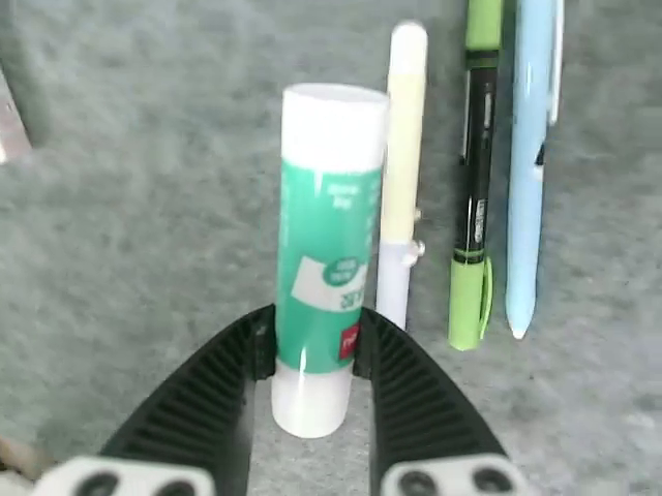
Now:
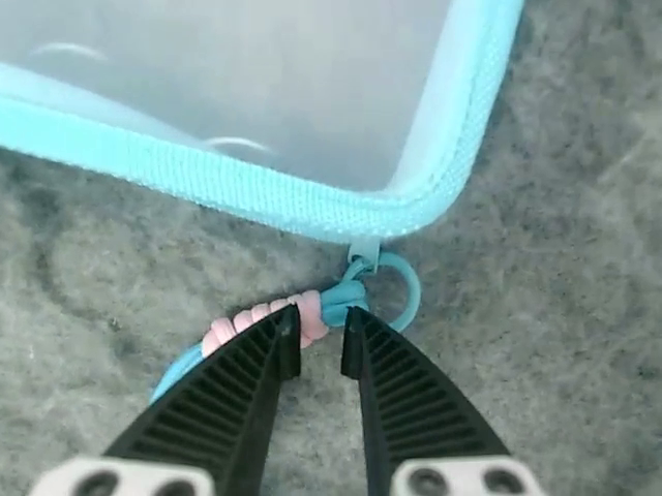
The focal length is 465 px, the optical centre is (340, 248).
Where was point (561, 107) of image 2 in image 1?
out of view
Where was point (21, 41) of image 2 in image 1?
out of view
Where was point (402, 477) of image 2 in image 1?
on the gripper
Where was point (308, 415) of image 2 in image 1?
out of view
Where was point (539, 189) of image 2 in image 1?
out of view
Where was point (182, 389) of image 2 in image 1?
on the gripper
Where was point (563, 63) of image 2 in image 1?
out of view
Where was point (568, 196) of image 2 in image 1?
out of view
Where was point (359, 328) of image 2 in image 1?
on the gripper
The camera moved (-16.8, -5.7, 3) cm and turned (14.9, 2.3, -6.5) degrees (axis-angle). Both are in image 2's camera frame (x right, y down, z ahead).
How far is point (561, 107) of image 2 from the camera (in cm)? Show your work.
Same point in image 1: out of view, so can't triangulate
Depth ≈ 12.8 cm
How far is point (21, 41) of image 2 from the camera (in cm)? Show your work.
Same point in image 1: out of view, so can't triangulate
Depth ≈ 12.5 cm
